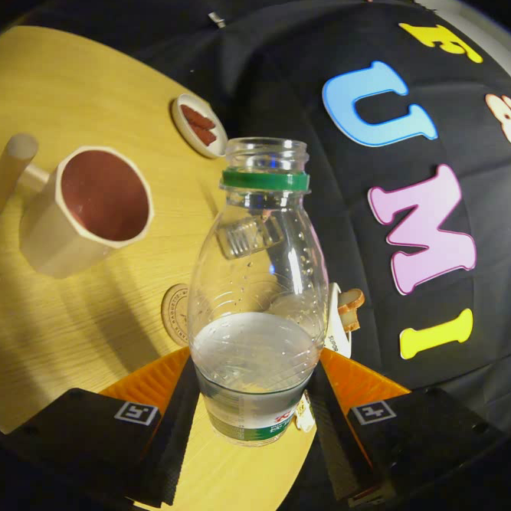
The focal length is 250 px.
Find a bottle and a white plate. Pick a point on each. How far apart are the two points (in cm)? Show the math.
Bottle: pixel (259, 287), depth ≈ 9.0 cm
White plate: pixel (180, 102), depth ≈ 52.6 cm
Offset in the image plane ≈ 48.3 cm
Depth offset = 52.6 - 9.0 = 43.6 cm
Distance = √(offset in the image plane² + depth offset²) = √(48.3² + 43.6²) = 65.1 cm
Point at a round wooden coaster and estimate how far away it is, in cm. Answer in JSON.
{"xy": [177, 295], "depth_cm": 27.3}
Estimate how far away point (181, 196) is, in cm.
39.6
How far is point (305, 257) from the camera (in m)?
0.094
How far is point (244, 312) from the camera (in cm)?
9.1
